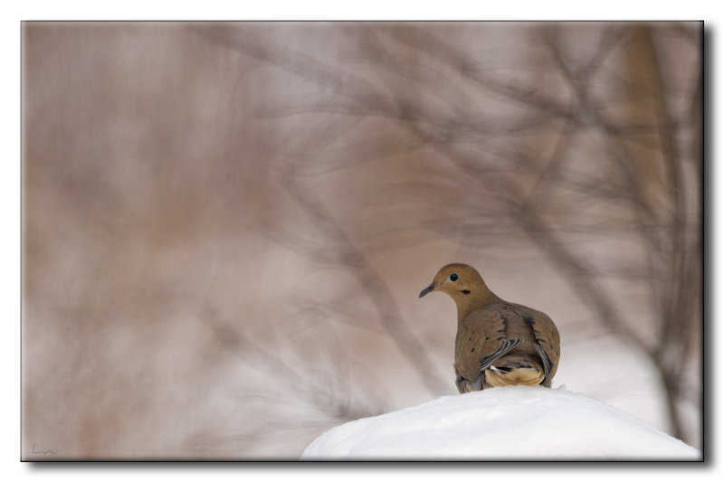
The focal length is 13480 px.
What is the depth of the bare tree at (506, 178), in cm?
940.0
